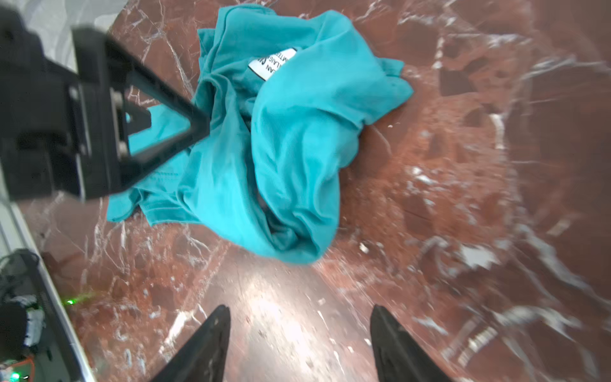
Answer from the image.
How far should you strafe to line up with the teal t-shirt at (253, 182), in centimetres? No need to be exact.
3 centimetres left.
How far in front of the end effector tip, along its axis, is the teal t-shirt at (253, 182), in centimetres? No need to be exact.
Roughly 8 centimetres.
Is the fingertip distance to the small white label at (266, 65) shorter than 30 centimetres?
Yes.
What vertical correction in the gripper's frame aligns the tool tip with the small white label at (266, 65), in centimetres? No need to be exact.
9 centimetres up.
